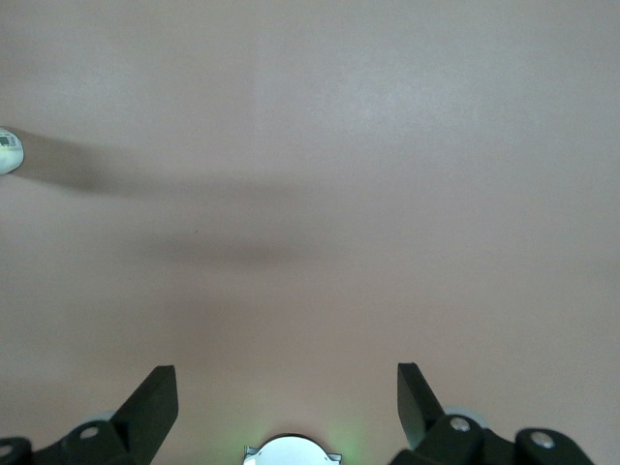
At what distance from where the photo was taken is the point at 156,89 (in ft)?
1.809

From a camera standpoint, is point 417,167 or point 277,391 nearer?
point 417,167

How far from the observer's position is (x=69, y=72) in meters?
0.547

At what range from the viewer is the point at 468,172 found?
0.571 m

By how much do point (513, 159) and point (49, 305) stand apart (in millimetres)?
801

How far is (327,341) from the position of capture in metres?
0.649

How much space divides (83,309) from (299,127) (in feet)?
1.587

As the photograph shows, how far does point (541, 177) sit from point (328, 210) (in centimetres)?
32.9

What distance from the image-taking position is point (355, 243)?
1.980 ft

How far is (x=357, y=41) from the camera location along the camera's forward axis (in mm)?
529

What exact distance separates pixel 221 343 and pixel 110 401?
0.822 feet

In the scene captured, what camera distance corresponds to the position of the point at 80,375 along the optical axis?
2.227ft

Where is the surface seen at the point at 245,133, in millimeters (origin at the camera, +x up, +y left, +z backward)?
(152, 101, -564)

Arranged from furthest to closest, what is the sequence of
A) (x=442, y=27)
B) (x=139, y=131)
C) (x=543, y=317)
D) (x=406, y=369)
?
(x=543, y=317), (x=139, y=131), (x=442, y=27), (x=406, y=369)

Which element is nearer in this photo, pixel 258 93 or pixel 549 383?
pixel 258 93

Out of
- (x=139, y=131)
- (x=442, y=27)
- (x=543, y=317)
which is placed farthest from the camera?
(x=543, y=317)

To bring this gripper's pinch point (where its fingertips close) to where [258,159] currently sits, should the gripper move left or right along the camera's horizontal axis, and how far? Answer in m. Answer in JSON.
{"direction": "left", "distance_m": 0.072}

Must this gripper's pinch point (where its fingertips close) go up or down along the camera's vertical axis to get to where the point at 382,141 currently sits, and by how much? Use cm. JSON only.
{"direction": "up", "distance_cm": 19.8}

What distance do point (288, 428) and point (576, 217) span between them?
61.5 cm

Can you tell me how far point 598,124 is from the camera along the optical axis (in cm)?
54.8

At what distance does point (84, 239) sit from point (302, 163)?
0.381 m

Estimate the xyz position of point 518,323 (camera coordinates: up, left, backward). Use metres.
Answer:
(-0.151, -0.350, -0.631)

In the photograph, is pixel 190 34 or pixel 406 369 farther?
pixel 190 34

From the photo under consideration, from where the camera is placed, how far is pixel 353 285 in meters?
0.622

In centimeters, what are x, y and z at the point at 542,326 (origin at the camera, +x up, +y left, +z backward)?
(-15.8, -39.1, -63.2)

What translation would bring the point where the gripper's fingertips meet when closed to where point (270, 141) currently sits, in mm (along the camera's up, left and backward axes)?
(199, 52, -403)

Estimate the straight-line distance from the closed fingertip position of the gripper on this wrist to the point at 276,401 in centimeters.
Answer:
57.7
